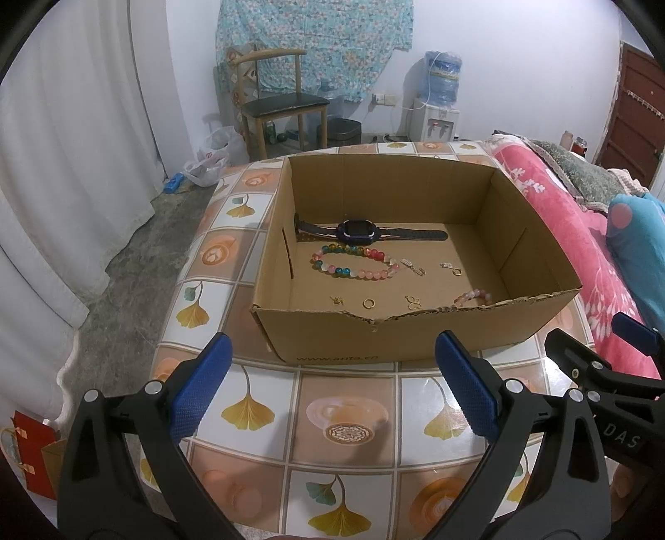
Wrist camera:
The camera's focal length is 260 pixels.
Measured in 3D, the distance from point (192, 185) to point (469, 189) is 59.8 inches.
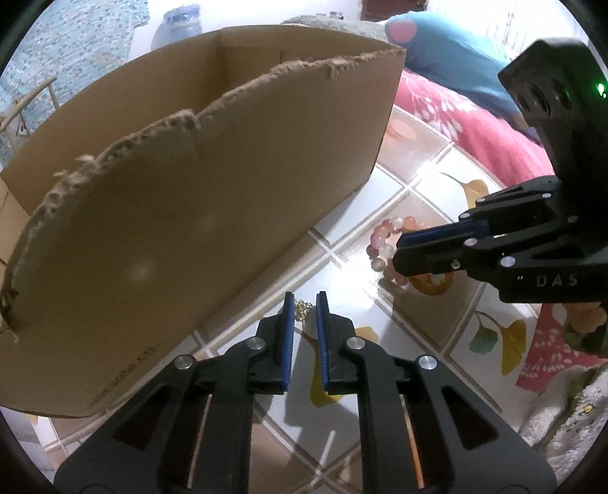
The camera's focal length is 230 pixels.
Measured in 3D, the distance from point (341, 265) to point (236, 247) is 2.8 inches.
